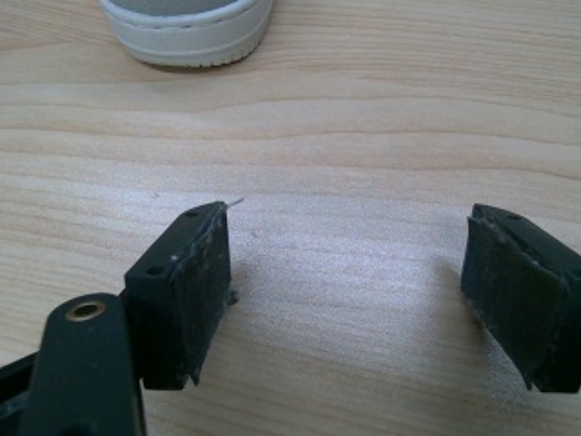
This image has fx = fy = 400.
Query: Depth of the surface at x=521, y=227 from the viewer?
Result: 76 millimeters
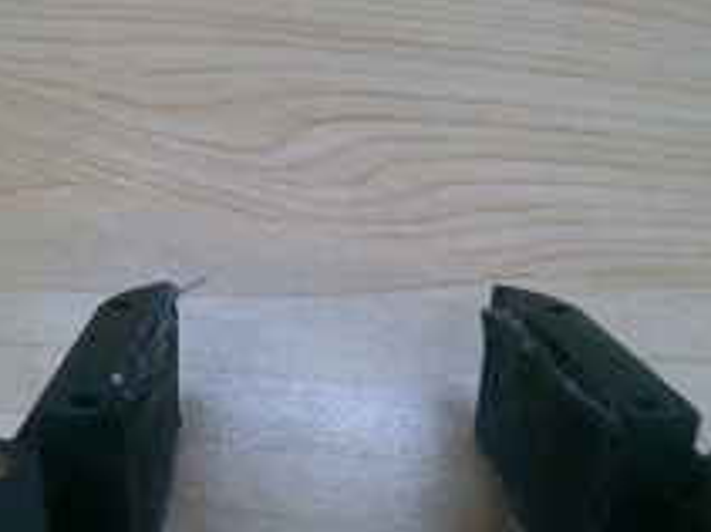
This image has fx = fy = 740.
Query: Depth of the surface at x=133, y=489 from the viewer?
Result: 67 millimeters
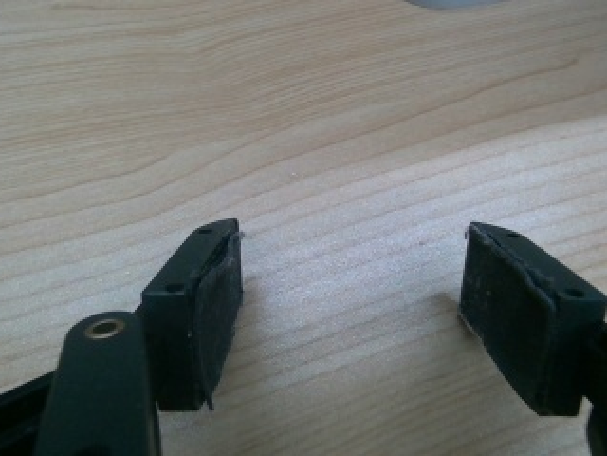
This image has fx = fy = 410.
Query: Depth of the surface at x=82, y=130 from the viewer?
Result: 141 millimeters
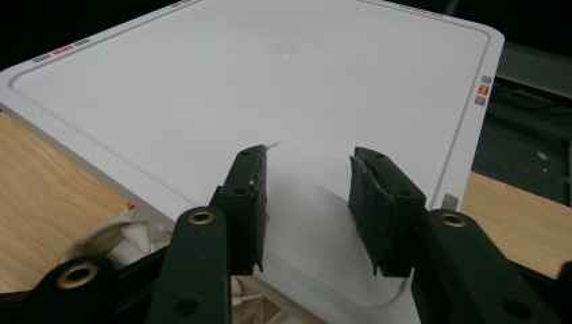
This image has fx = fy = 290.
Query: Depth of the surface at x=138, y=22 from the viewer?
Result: 226 millimeters
